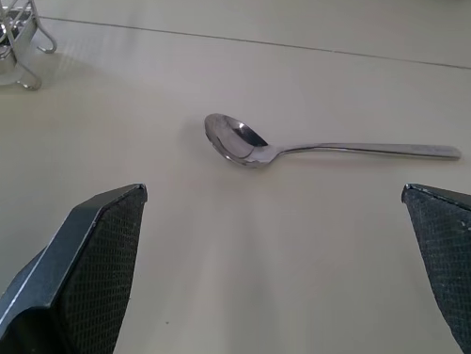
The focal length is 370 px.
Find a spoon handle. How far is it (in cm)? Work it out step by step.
Location: (446, 152)
Endpoints: (291, 146), (460, 153)
Apparent size = √((460 − 291)² + (153 − 146)²) = 169 px
Physical size ≈ 11.8 cm
Distance = focal length × physical size / apparent size = 370 × 11.8 / 169 = 25.8 cm
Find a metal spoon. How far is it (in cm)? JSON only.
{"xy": [233, 138], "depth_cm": 23.9}
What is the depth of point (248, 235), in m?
0.196
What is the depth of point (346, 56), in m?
0.343
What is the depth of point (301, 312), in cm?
16.8
